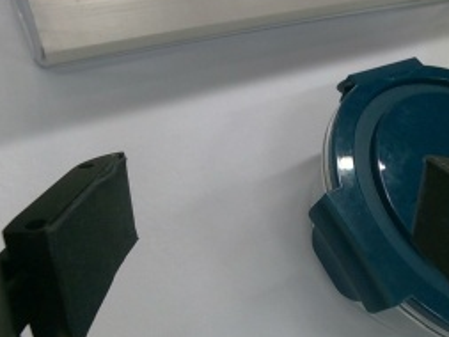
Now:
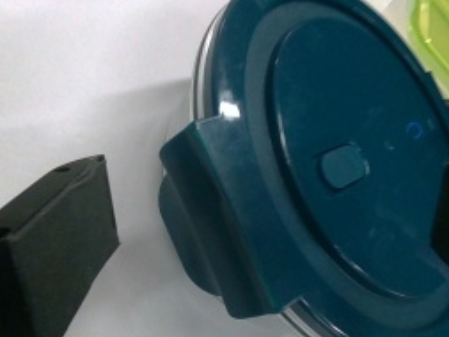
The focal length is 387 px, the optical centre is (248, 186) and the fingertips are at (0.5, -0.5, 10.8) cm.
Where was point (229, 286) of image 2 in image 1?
[364, 293]
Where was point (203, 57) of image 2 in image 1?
[326, 146]
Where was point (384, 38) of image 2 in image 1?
out of view
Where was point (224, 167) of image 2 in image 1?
[348, 217]
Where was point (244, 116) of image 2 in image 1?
[359, 182]
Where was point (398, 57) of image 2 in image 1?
out of view
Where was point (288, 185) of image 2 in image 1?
[395, 222]
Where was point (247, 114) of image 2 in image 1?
[361, 180]
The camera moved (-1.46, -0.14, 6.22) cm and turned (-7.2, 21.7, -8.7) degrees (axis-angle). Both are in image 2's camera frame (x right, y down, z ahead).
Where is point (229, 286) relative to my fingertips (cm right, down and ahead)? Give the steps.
Match in image 1: (364, 293)
Lens distortion: small
With the camera's turn undone = (364, 293) rotated by (7.2, -21.7, 8.7) degrees = (201, 244)
Disparity in y = 244 - 286 = -42 px
Pixels from centre = 244 - 186 = 58 px
Depth = (focal length * move down - pixels from centre * move ahead) / disparity = (387 * (-0.14) - 58 * 6.22) / (-42) = (-54.18 - 360.76) / (-42) = -414.94 / (-42) = 9.9 cm
Right of the camera = (x - centre x) * depth / focal length = (229 - 248) * 9.9 / 387 = -0.5 cm
Down from the camera = (y - centre y) * depth / focal length = (286 - 186) * 9.9 / 387 = 2.6 cm
Offset = (right, down, depth) - fingertips = (-0.5, 2.6, 9.9) - (0.5, -0.5, 10.8) = (-1.0, 3.1, -0.9) cm
Between the fingers? no
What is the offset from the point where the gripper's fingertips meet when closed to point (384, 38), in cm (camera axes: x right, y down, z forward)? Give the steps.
Match in image 1: out of view, so can't triangulate
Depth: about 16.9 cm
Right of the camera = (x - centre x) * depth / focal length = (384 - 248) * 16.9 / 387 = 5.9 cm
Down from the camera = (y - centre y) * depth / focal length = (38 - 186) * 16.9 / 387 = -6.5 cm
Offset = (right, down, depth) - fingertips = (5.9, -6.5, 16.9) - (0.5, -0.5, 10.8) = (5.4, -6.0, 6.1) cm
Between the fingers? no
